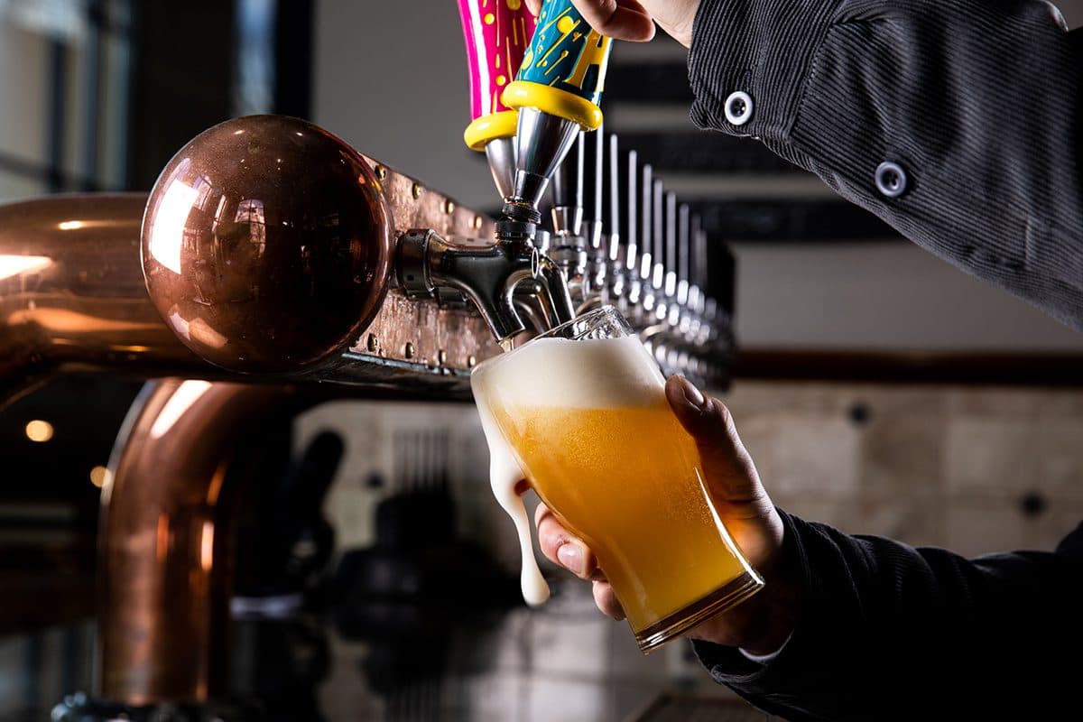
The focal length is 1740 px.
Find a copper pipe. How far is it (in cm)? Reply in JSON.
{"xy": [174, 538], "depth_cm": 104.6}
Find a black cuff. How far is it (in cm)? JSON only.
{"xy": [731, 656], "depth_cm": 93.4}
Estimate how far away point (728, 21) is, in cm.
72.8
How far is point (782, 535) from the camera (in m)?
0.904
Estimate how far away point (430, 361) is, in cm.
79.4
